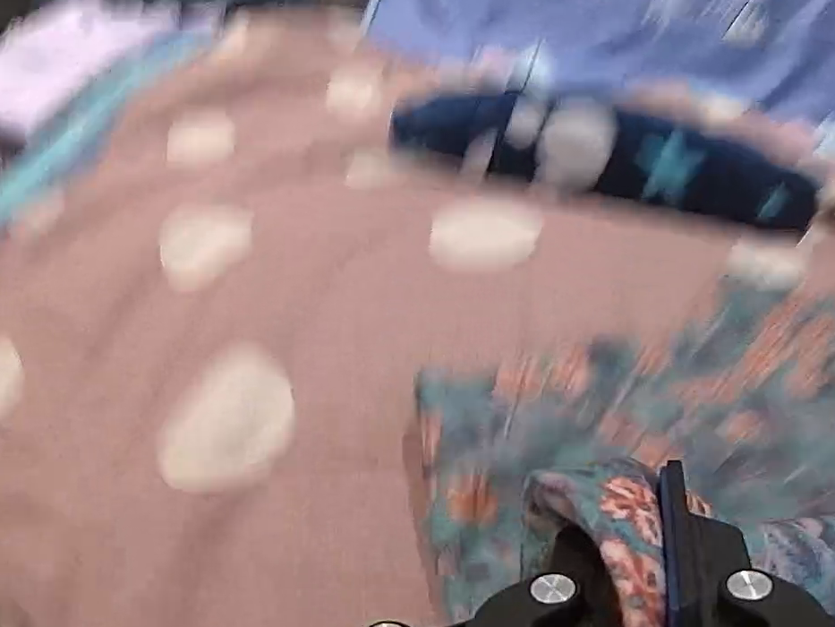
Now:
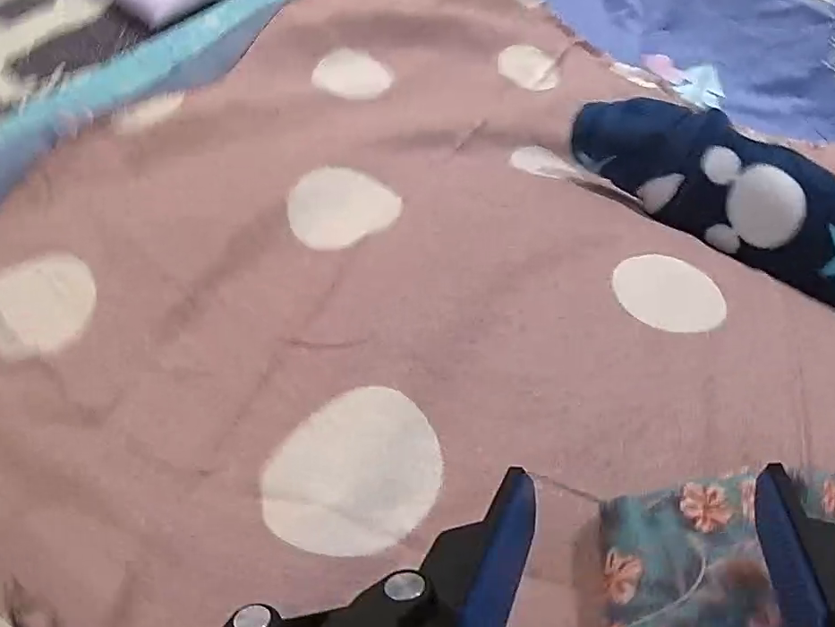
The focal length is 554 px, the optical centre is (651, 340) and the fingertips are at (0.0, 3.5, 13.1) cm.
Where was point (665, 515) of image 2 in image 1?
[469, 390]
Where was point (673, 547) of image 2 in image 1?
[475, 411]
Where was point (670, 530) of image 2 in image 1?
[474, 401]
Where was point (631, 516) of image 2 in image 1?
[429, 388]
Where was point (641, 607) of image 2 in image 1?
[444, 461]
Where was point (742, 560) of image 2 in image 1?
[552, 419]
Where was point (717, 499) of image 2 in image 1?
[528, 380]
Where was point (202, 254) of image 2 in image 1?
[98, 309]
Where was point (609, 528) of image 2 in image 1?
[419, 408]
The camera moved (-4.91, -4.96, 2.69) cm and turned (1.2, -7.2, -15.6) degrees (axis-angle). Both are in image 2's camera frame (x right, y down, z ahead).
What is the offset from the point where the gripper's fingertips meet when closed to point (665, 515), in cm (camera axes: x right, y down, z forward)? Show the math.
Same point in image 1: (469, 390)
Lens distortion: small
With the camera's turn undone = (469, 390) rotated by (-1.2, 7.2, 15.6) degrees = (535, 360)
Shift in y = 360 - 515 = -155 px
Pixels from centre = 360 - 340 = 20 px
Depth = (focal length * move down - pixels from centre * move ahead) / shift = (554 * (-4.96) - 20 * 2.69) / (-155) = (-2747.84 - 53.8) / (-155) = -2801.64 / (-155) = 18.1 cm
Right of the camera ≈ 0.5 cm
Down from the camera ≈ 5.9 cm
From the fingertips = (right, down, depth) - fingertips = (0.5, 5.9, 18.1) - (0.0, 3.5, 13.1) = (0.5, 2.4, 5.0) cm
Between the fingers? no
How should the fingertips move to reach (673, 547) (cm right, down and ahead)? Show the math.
Same point in image 1: (475, 411)
Lens distortion: small
With the camera's turn undone = (475, 411) rotated by (-1.2, 7.2, 15.6) degrees = (534, 381)
Shift in y = 381 - 547 = -166 px
Pixels from centre = 381 - 340 = 41 px
Depth = (focal length * move down - pixels from centre * move ahead) / shift = (554 * (-4.96) - 41 * 2.69) / (-166) = (-2747.84 - 110.29) / (-166) = -2858.13 / (-166) = 17.2 cm
Right of the camera ≈ 0.7 cm
Down from the camera ≈ 6.8 cm
From the fingertips = (right, down, depth) - fingertips = (0.7, 6.8, 17.2) - (0.0, 3.5, 13.1) = (0.7, 3.3, 4.1) cm
Between the fingers? no
